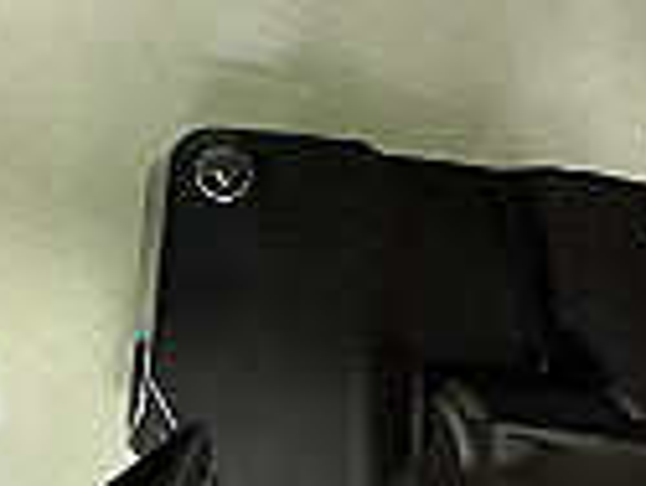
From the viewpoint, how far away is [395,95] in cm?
86.6

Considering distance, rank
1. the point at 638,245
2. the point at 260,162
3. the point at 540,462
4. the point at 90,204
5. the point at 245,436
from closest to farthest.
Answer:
the point at 540,462
the point at 245,436
the point at 260,162
the point at 638,245
the point at 90,204

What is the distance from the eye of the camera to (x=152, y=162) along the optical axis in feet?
2.332

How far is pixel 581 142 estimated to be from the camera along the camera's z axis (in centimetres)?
98.6

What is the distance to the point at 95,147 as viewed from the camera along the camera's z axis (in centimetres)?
69.0

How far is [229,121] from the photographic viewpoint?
75.7cm

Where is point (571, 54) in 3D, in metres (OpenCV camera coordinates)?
(0.503, -0.386, 1.011)

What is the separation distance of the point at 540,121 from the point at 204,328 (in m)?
0.823

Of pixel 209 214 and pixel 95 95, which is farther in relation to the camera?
pixel 95 95

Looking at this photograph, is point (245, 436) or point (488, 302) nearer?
point (245, 436)

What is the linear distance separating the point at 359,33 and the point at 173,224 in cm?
60.4

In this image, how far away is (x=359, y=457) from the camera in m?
0.411

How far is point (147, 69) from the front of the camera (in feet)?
2.394

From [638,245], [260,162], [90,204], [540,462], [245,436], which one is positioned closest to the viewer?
[540,462]

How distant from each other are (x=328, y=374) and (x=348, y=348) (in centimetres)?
3.1

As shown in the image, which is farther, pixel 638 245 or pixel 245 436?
pixel 638 245

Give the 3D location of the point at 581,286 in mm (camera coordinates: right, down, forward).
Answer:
(280, 48, 541)

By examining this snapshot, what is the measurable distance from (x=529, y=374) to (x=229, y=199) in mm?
365

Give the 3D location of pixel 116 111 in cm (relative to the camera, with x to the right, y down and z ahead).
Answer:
(-32.4, -20.7, 70.6)

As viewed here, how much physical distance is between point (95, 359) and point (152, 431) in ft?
0.990

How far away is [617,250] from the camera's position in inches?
22.47

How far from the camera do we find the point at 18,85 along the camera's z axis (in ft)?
2.206

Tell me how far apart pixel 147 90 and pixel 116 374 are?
1.446 ft
